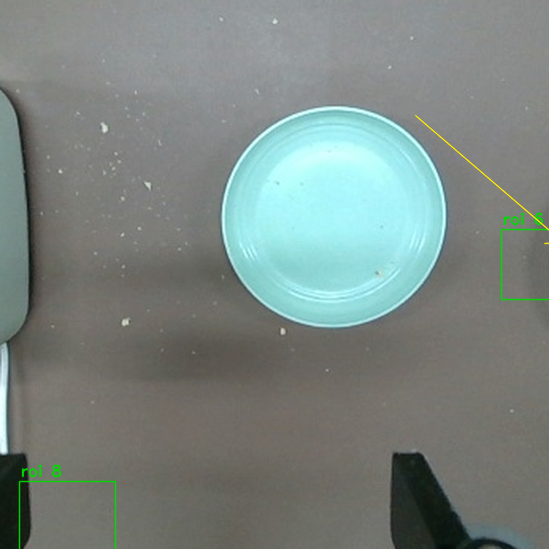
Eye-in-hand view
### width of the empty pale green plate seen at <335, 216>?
Approx. 200mm

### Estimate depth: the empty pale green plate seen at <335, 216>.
Approx. 564mm

